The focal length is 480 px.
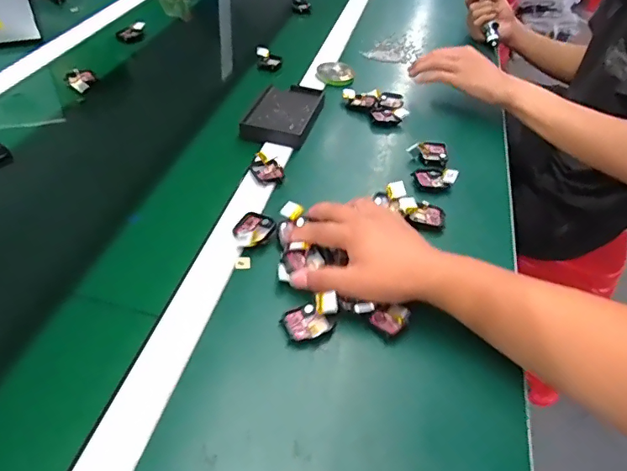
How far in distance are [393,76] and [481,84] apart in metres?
0.179

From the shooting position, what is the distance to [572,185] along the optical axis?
0.918 meters

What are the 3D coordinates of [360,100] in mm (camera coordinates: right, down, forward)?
(74, -213, 759)

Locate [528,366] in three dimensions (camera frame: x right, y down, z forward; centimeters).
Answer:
(18.9, 11.5, 42.3)

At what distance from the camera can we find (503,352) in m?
0.434

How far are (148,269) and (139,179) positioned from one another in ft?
3.121

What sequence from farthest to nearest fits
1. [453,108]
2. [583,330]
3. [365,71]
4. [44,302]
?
[365,71] > [453,108] > [44,302] > [583,330]

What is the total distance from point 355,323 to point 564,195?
0.638 metres

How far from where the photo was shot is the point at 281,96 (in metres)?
0.734

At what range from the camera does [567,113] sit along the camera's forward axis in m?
0.690

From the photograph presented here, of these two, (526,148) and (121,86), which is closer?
(526,148)

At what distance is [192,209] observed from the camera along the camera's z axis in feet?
1.879

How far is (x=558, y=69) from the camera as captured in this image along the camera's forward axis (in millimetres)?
989

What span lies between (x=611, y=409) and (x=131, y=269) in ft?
1.494

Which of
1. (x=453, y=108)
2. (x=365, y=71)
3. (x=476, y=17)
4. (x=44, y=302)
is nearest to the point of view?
(x=44, y=302)

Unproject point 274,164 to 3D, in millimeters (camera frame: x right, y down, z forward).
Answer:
(-51, -92, 622)

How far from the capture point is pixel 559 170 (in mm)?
917

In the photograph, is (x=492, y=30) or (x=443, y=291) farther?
(x=492, y=30)

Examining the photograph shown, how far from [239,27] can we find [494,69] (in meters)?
1.807

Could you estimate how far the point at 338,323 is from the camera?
1.512 ft

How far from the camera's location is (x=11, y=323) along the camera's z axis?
496 mm

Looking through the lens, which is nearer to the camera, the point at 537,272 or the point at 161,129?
the point at 537,272

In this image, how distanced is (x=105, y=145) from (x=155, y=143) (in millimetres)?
143
